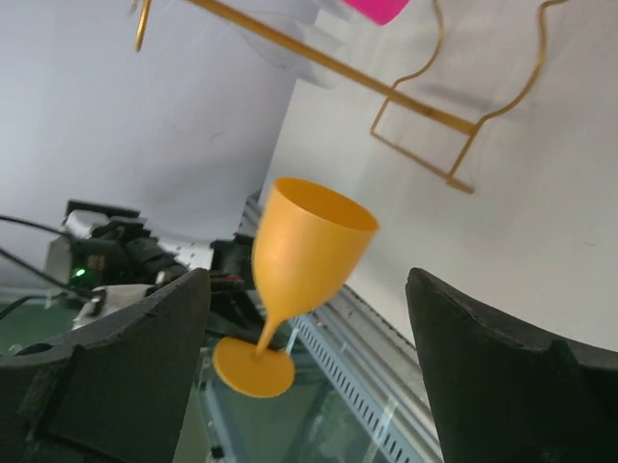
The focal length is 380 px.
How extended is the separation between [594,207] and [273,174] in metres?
0.621

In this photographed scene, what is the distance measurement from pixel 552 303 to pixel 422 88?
305mm

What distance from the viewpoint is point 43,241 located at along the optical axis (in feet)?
2.537

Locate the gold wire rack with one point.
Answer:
(425,106)

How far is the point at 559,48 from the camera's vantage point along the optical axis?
13.60 inches

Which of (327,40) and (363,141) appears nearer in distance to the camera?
(363,141)

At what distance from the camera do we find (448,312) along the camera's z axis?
0.104 metres

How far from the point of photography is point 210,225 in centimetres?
91.9

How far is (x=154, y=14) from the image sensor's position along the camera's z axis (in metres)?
0.708

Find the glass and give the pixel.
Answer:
(311,246)

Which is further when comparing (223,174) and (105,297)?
(223,174)

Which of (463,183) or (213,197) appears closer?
(463,183)

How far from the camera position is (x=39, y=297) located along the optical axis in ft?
2.537

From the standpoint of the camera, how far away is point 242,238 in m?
0.603

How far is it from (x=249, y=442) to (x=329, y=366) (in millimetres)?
312

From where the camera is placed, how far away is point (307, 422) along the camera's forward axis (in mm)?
577

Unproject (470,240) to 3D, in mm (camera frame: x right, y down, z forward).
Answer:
(165, 10, 392)

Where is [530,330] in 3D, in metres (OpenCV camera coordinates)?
(0.050, 0.023, 0.086)

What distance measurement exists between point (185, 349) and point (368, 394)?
1.355ft
